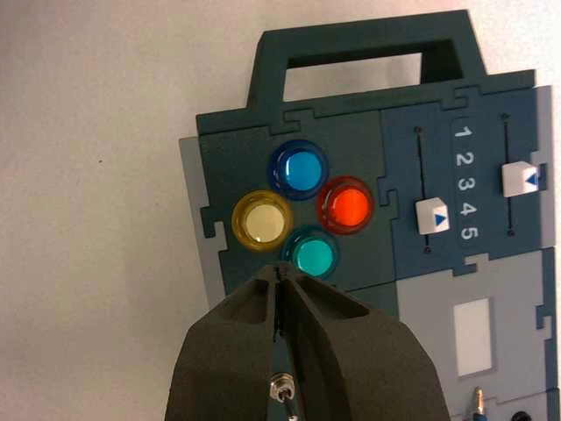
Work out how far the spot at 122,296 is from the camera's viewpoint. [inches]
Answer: About 10.7 in.
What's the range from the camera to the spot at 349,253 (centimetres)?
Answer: About 21.5 cm.
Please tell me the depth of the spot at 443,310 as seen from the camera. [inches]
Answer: About 9.2 in.
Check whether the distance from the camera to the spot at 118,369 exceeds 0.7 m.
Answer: No.
